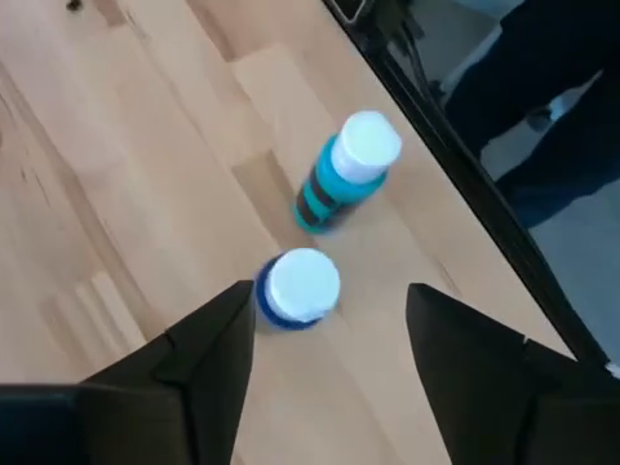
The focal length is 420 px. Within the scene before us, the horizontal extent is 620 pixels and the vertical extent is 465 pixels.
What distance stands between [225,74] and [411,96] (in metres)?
0.139

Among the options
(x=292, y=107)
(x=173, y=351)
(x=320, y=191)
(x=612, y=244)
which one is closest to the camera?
(x=173, y=351)

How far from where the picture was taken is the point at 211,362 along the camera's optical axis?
68 mm

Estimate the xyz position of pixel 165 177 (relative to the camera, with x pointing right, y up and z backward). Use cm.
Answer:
(-9.1, 3.5, -26.2)

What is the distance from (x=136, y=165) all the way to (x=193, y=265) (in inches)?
2.88

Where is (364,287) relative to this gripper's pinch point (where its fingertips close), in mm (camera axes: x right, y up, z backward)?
(29, -16, -163)

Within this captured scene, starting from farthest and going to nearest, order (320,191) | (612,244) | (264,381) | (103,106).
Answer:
(612,244) → (103,106) → (264,381) → (320,191)

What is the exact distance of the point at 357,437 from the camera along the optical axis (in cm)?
24.6

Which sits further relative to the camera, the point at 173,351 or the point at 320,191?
the point at 320,191

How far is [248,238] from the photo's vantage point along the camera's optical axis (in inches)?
10.39

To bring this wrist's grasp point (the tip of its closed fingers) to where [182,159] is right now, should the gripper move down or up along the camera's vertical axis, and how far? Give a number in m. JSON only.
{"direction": "up", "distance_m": 0.067}

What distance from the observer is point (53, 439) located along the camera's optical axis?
0.034 meters

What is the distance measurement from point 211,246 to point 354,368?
0.381ft

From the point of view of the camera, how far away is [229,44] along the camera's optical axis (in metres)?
0.298

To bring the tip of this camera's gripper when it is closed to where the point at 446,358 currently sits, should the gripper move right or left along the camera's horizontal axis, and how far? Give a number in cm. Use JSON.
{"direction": "right", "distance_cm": 2.1}

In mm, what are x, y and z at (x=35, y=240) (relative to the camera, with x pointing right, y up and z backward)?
(-158, -5, -234)

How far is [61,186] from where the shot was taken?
0.804ft

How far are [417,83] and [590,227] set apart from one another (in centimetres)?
135.7

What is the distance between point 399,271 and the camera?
28.2 centimetres

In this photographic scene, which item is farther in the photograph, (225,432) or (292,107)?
(292,107)

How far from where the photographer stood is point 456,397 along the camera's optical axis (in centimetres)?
8.1

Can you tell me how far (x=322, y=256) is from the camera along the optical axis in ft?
0.560

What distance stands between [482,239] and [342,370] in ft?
0.456

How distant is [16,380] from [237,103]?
0.210 m

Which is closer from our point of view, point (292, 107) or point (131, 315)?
point (131, 315)

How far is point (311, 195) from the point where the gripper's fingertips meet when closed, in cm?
12.7

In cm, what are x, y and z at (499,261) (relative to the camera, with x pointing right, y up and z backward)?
(13.5, -2.1, -30.2)
